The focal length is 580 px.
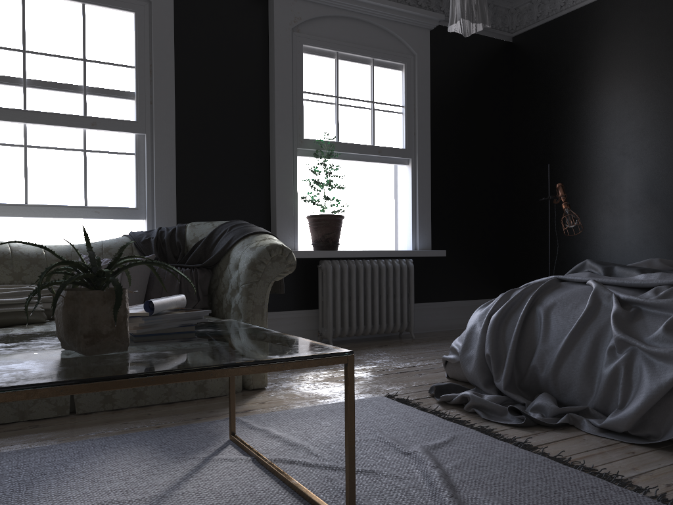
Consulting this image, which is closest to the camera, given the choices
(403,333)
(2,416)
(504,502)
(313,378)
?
(504,502)

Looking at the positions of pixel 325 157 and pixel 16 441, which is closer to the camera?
pixel 16 441

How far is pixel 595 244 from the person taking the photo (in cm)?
619

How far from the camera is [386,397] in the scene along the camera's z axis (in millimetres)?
3492

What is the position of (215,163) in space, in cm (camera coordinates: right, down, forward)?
(-110, -92, 532)

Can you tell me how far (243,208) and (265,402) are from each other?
2461 mm

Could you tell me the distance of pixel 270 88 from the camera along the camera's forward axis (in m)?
5.54

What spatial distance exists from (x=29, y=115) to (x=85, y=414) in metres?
2.55

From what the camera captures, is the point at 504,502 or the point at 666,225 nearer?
the point at 504,502

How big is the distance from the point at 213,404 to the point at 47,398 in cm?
88

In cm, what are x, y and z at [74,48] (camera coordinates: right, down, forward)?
(-209, -172, 465)

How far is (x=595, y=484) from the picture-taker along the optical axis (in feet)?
7.02

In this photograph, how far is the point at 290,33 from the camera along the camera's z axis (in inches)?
218

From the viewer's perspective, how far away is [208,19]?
17.3 feet

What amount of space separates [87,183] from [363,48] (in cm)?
303

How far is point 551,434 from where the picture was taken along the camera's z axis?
2.77 metres

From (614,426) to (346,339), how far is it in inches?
137

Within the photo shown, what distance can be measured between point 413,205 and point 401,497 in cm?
453

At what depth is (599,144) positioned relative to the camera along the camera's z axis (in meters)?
6.13

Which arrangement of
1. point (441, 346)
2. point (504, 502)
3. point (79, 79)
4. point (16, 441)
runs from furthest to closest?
point (441, 346) → point (79, 79) → point (16, 441) → point (504, 502)

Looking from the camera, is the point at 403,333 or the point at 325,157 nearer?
the point at 325,157

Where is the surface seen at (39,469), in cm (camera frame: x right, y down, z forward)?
(-119, 83, 235)

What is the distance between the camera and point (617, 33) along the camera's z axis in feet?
19.5
